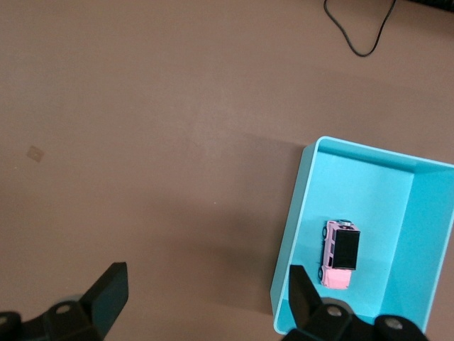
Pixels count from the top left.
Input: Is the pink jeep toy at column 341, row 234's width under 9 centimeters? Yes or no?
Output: yes
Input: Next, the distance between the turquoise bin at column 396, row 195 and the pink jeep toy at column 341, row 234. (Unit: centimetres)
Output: 15.0
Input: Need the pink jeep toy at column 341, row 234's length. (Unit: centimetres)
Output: 12.7
